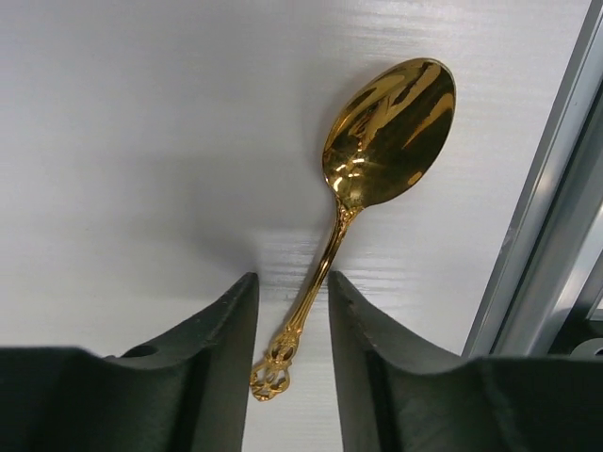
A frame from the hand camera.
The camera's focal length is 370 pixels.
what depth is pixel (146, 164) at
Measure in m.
0.128m.

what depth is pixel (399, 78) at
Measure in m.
0.107m.

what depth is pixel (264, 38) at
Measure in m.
0.110m.

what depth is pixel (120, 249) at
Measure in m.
0.144m.

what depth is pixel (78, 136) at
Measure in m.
0.124m.

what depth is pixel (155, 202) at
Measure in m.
0.135m.

